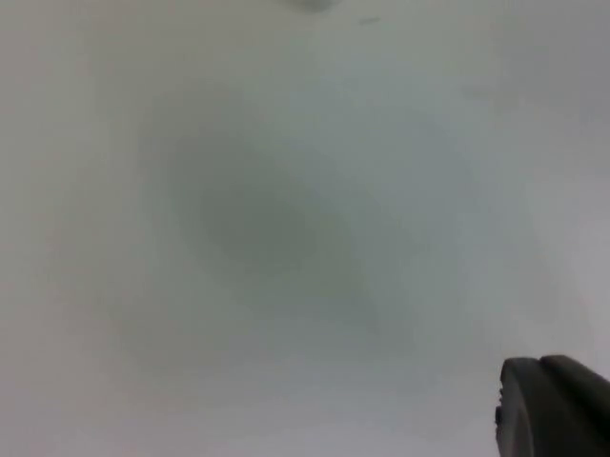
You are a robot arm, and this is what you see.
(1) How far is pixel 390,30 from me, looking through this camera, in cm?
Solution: Close to 27.9 cm.
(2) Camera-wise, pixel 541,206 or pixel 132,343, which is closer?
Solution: Pixel 541,206 is closer.
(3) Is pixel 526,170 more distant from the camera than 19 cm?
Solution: yep
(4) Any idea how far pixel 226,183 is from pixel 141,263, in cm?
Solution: Best guess: 6.2 cm.
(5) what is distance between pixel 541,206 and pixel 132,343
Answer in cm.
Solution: The distance is about 21.2 cm.
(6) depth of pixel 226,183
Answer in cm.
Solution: I'd say 29.6 cm.
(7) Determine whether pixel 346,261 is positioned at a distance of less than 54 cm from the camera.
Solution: yep
